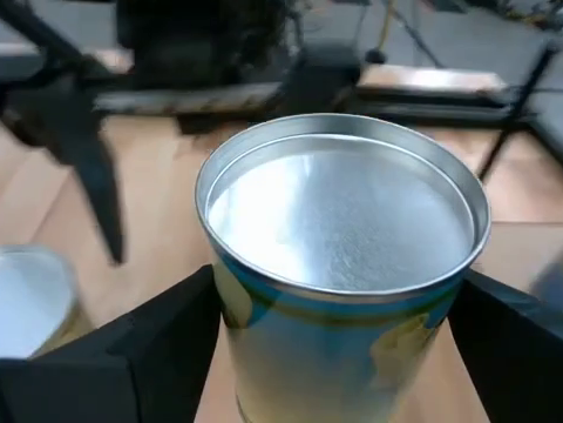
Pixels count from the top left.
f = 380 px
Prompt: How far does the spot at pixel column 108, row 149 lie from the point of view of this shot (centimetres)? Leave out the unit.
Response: 17.9

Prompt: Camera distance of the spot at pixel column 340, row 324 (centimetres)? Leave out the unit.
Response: 7.2

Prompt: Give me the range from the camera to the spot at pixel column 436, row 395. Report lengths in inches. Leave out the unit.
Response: 9.2

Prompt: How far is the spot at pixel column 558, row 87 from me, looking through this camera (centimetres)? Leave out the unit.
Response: 256.6

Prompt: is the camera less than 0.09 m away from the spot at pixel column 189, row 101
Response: No

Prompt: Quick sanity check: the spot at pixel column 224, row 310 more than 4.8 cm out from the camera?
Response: Yes

